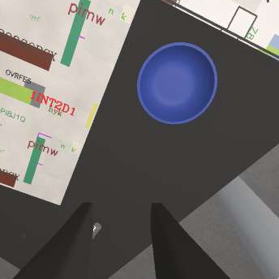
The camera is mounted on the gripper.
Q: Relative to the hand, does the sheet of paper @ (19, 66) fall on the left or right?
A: left
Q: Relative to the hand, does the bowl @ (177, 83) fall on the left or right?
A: right
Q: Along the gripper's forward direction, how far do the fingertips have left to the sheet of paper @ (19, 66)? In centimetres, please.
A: I'd say 21.6 cm.
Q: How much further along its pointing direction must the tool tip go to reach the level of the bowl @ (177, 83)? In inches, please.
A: Approx. 8.3 in.
